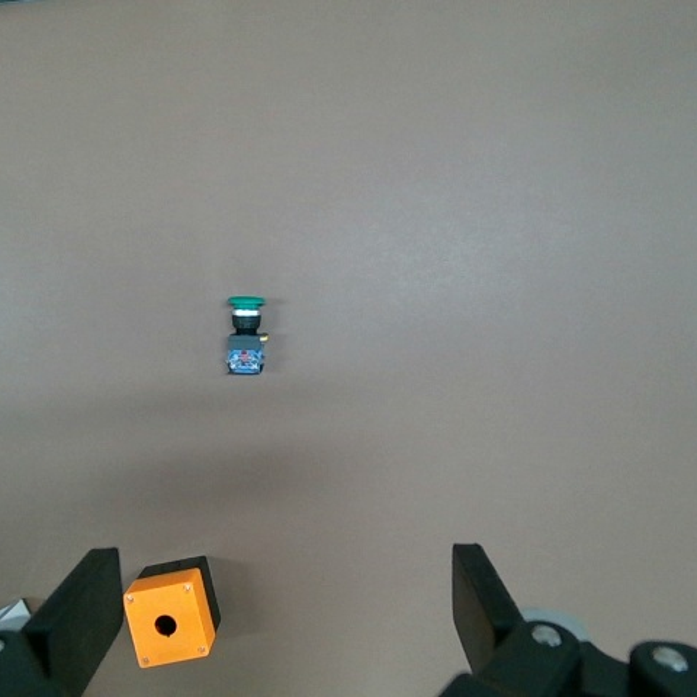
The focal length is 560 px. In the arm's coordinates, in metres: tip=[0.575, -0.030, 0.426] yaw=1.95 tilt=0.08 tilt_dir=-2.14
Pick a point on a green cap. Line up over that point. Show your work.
Green cap: at (241, 301)
Where the gripper would land: (330, 387)
Gap right in the picture ≈ -0.089 m
Gap up in the picture ≈ 0.092 m
Picture right, in the arm's axes = (cos(yaw), sin(yaw)) = (cos(1.95), sin(1.95)) = (-0.370, 0.929)
Picture up, in the arm's axes = (-sin(yaw), cos(yaw)) = (-0.929, -0.370)
Move = gap right · picture right + gap up · picture up = -0.089 · (-0.370, 0.929) + 0.092 · (-0.929, -0.370) = (-0.053, -0.117) m
Target = tip + move = (0.575, -0.030) + (-0.053, -0.117) = (0.522, -0.147) m
Distance to move = √((-0.053)² + (-0.117)²) = 0.128 m
Lined up before moving (within 0.02 m)? 0.128 ≥ 0.02, so no
